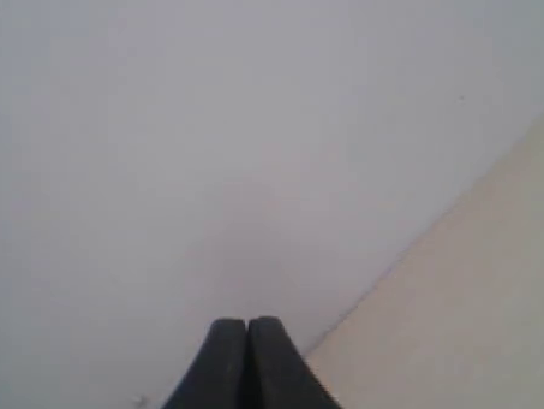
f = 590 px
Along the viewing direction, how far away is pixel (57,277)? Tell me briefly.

Looking through the camera, pixel (57,277) is about 686 mm away.

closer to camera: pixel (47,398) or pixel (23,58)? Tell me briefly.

Looking at pixel (47,398) and pixel (23,58), the camera sits closer to pixel (23,58).

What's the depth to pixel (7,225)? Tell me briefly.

Pixel (7,225) lies at roughly 660 mm from the camera.

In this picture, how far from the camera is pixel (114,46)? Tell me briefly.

The z-distance from the camera to pixel (114,46) is 600 mm.

